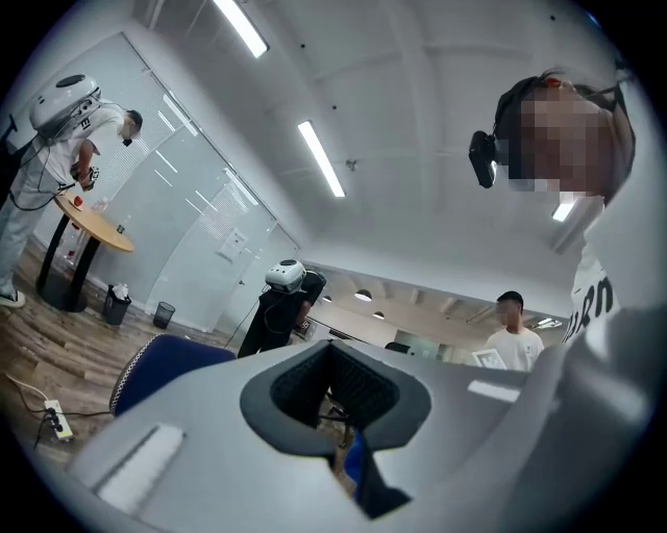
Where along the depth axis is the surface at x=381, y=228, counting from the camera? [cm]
I'd say 332.6 cm.
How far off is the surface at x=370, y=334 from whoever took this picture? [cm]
731.4 cm.
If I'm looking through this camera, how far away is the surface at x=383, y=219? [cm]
343.7 cm from the camera.
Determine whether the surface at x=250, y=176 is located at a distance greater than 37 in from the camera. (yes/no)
yes
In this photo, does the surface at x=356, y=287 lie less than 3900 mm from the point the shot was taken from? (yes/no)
no
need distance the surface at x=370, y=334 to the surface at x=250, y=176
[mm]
My estimate is 7856 mm.
